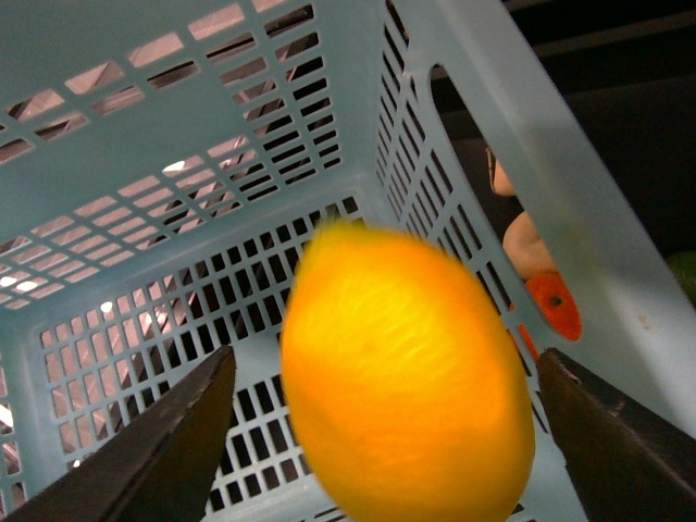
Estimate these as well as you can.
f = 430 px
**Question:** Quick check: fingertips to the pale blue basket at pixel (164, 164), along the approach axis, how far?
a. 50.2 cm b. 16.5 cm c. 23.9 cm d. 34.7 cm
**Answer:** b

**Question:** Should the end effector go left or right so it's aligned with the pale blue basket at pixel (164, 164)?
a. right b. left
**Answer:** b

